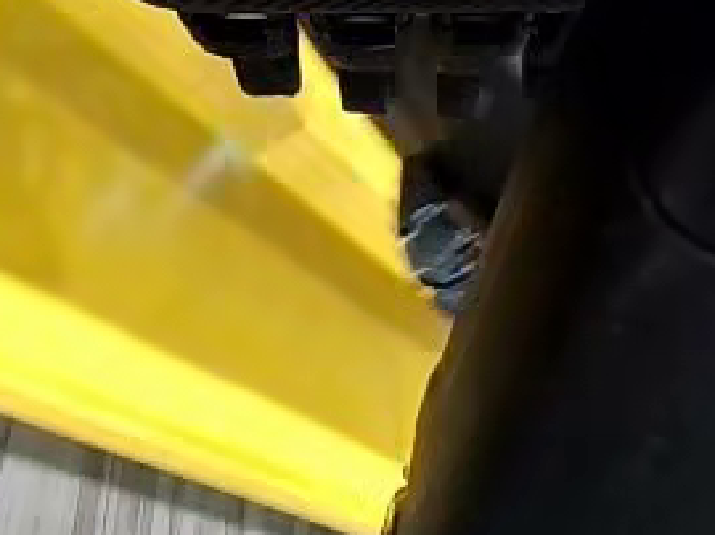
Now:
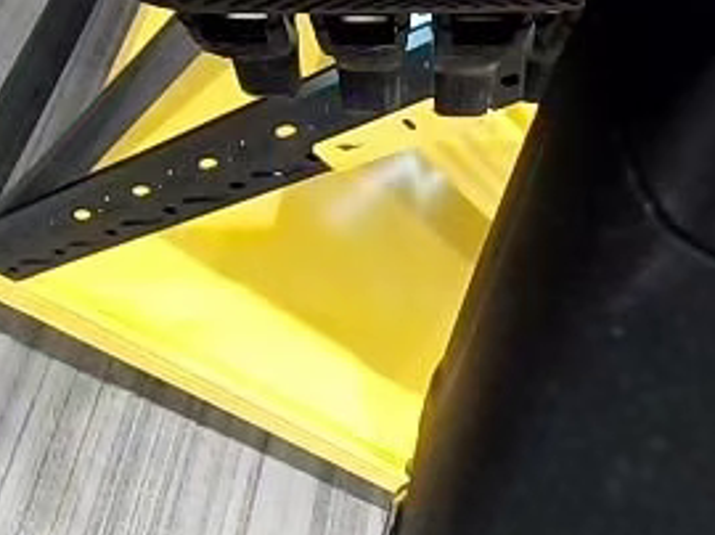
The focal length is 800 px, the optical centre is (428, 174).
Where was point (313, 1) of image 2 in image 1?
on the gripper
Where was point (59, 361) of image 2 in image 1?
out of view
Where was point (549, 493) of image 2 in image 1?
on the gripper
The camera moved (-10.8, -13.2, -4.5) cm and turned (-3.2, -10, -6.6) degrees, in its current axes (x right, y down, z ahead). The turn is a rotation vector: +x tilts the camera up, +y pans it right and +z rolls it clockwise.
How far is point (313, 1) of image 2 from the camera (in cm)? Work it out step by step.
Match in image 1: it moves with the camera, so can't triangulate
Depth by eye ≈ 8.3 cm
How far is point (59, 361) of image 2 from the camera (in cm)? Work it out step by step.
Match in image 1: out of view, so can't triangulate
Depth by eye ≈ 74.3 cm
